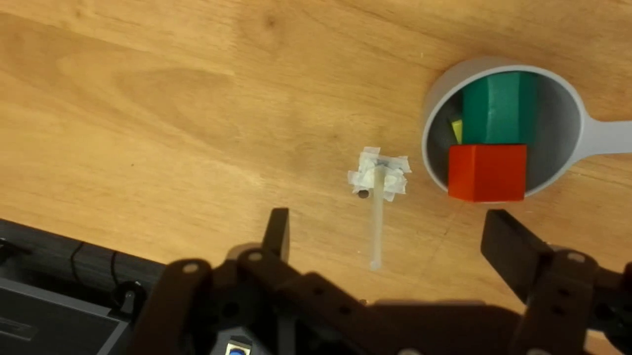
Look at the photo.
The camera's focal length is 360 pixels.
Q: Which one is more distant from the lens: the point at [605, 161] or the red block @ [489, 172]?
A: The point at [605, 161]
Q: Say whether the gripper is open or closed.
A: The gripper is open, with its two fingers spread wide apart.
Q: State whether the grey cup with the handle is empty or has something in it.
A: The grey cup has coloured blocks in it.
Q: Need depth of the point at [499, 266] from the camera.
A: 0.146 m
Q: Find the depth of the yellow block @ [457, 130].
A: 0.235 m
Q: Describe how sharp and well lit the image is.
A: The image is fairly well lit but slightly soft and grainy.
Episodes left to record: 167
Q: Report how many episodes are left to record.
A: 167 episodes
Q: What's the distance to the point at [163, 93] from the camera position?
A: 0.287 m
